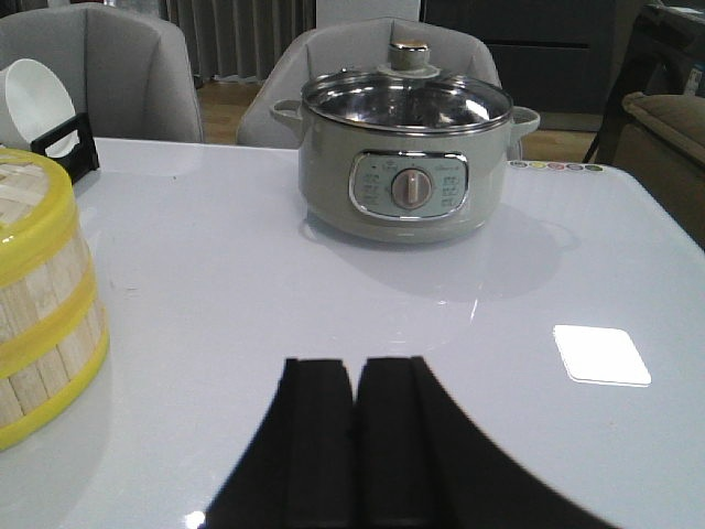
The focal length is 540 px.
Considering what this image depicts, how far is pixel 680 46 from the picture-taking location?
171.3cm

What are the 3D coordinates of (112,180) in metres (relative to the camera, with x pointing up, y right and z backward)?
(0.096, -0.316, -0.732)

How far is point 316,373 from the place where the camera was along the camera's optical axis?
10.5cm

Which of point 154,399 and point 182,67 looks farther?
point 182,67

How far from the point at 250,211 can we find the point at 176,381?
291 mm

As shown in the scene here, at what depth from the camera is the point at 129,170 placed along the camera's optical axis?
2.497 ft

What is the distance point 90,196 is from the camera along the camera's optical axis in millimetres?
689

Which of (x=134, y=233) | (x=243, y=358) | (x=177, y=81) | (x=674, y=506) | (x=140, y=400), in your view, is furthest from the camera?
(x=177, y=81)

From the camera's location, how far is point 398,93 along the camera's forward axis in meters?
0.60

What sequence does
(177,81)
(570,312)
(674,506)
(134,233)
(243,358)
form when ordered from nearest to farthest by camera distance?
1. (674,506)
2. (243,358)
3. (570,312)
4. (134,233)
5. (177,81)

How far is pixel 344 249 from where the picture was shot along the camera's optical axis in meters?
0.60

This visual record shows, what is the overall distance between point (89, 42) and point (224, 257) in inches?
24.83

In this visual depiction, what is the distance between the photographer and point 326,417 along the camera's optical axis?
9.1cm

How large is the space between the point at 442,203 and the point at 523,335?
153 mm

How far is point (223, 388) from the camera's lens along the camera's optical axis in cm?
42.0

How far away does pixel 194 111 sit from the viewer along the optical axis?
2.893ft

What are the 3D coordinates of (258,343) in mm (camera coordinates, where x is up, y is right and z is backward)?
(-78, -77, -465)

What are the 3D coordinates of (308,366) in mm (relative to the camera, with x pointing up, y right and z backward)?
(-23, -8, -110)

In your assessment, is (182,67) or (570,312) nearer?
(570,312)

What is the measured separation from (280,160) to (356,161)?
0.29 meters

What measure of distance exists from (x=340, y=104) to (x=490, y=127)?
0.17 meters

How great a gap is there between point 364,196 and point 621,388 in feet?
0.94

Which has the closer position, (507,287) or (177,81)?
(507,287)
